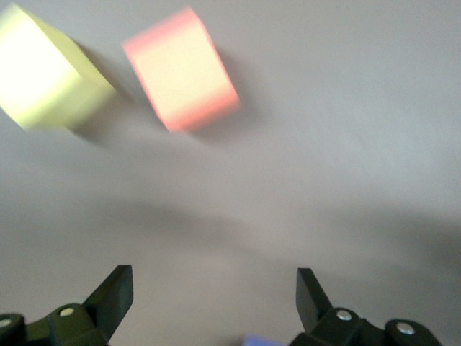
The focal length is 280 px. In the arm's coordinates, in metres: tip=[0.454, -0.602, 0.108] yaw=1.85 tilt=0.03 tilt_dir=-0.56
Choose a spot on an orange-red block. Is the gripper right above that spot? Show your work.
Orange-red block: pixel (173, 57)
Where the gripper would land: (225, 226)
Error right in the image ≈ -0.031 m
Error up in the image ≈ 0.143 m
Image right, in the arm's axes = (cos(yaw), sin(yaw)) = (cos(1.85), sin(1.85)) = (-0.276, 0.961)
Image up, in the arm's axes = (-sin(yaw), cos(yaw)) = (-0.961, -0.276)
Move = error right · image right + error up · image up = -0.031 · (-0.276, 0.961) + 0.143 · (-0.961, -0.276) = (-0.129, -0.069) m
Target = tip + move = (0.454, -0.602) + (-0.129, -0.069) = (0.325, -0.671) m
Distance to move = √((-0.129)² + (-0.069)²) = 0.146 m
Lined up (within 0.02 m)? 0.146 ≥ 0.02, so no
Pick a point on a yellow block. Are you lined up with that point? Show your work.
Yellow block: pixel (52, 86)
Where the gripper would land: (225, 226)
Error right in the image ≈ -0.125 m
Error up in the image ≈ 0.125 m
Image right, in the arm's axes = (cos(yaw), sin(yaw)) = (cos(1.85), sin(1.85)) = (-0.276, 0.961)
Image up, in the arm's axes = (-sin(yaw), cos(yaw)) = (-0.961, -0.276)
Move = error right · image right + error up · image up = -0.125 · (-0.276, 0.961) + 0.125 · (-0.961, -0.276) = (-0.086, -0.155) m
Target = tip + move = (0.454, -0.602) + (-0.086, -0.155) = (0.368, -0.757) m
Distance to move = √((-0.086)² + (-0.155)²) = 0.177 m
Lined up (within 0.02 m)? 0.177 ≥ 0.02, so no
